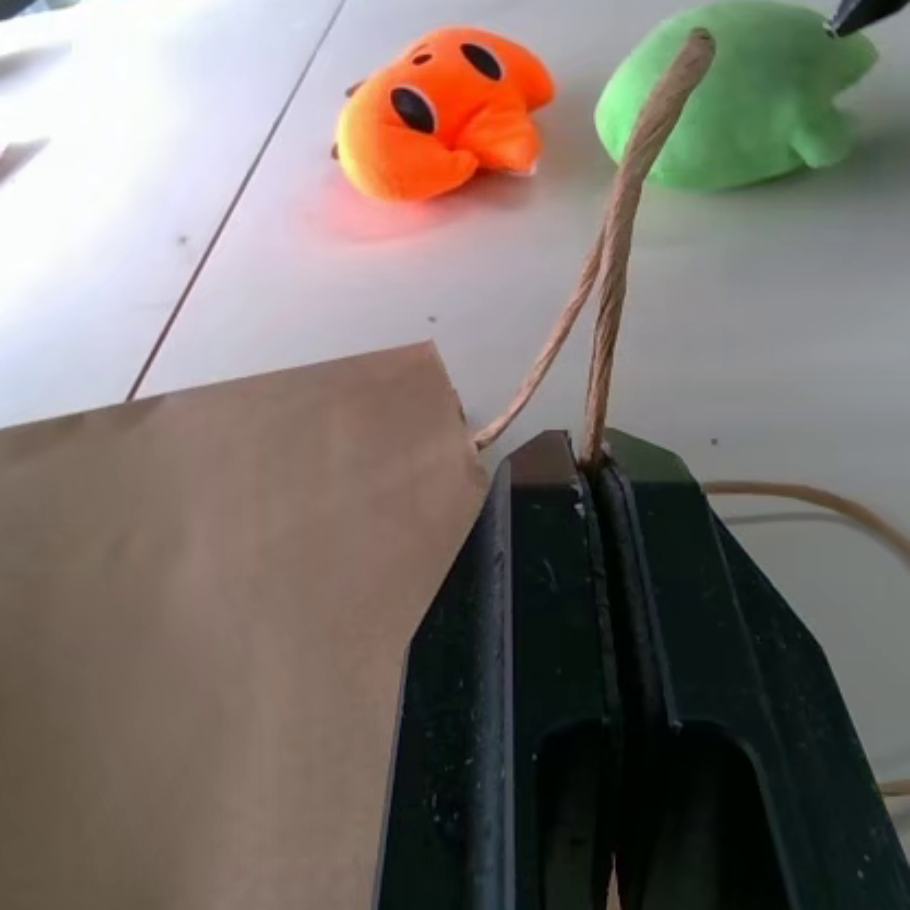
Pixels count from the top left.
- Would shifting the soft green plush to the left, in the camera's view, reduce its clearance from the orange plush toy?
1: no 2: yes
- 2
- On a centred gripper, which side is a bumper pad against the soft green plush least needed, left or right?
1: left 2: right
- 1
